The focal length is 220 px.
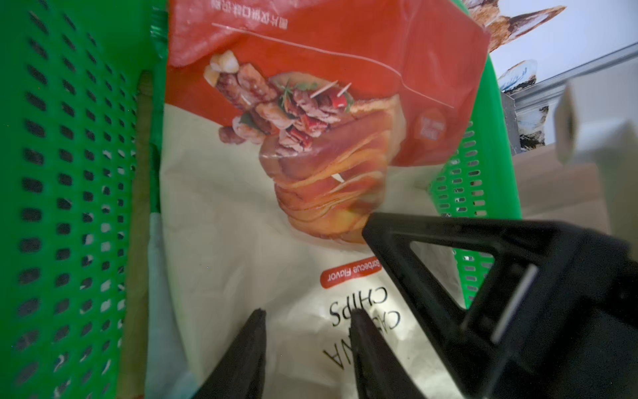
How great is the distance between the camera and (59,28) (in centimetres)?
7.1

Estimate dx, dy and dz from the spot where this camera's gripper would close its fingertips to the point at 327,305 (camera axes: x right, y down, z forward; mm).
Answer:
(7, 0, 13)

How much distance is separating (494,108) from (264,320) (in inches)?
8.17

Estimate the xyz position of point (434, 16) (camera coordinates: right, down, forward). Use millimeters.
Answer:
(70, -96, 128)

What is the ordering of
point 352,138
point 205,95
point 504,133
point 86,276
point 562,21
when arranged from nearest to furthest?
point 86,276
point 205,95
point 352,138
point 504,133
point 562,21

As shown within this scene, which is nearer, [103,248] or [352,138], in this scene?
[103,248]

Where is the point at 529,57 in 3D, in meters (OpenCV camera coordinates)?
(0.373, -0.221, 0.383)

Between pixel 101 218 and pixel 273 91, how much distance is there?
85 millimetres

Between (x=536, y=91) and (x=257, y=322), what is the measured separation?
64.4 centimetres

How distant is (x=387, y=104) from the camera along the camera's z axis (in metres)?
0.13

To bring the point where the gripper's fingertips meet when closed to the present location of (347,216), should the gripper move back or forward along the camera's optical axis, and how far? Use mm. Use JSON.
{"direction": "forward", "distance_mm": 26}

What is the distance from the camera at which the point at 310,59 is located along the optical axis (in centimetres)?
10.6

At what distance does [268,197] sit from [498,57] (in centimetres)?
48.7

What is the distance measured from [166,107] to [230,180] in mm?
38

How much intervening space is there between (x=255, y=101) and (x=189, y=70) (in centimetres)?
2.9

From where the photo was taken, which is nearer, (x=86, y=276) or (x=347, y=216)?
(x=86, y=276)

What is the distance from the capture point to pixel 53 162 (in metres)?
0.07

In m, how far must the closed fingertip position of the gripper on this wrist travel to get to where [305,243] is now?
0.03

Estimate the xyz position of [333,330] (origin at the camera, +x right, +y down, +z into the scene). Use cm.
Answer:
(1.0, 6.0, 10.6)

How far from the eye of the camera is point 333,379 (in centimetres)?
10.2

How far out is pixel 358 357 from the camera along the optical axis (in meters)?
0.09

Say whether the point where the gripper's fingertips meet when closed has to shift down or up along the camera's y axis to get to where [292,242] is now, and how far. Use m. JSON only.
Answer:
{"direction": "up", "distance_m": 0.029}

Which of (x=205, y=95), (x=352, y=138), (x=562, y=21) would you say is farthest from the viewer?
(x=562, y=21)

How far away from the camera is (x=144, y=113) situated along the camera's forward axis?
0.383ft

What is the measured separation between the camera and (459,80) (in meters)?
0.15

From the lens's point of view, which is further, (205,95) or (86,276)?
(205,95)

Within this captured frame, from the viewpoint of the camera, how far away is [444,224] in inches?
3.70
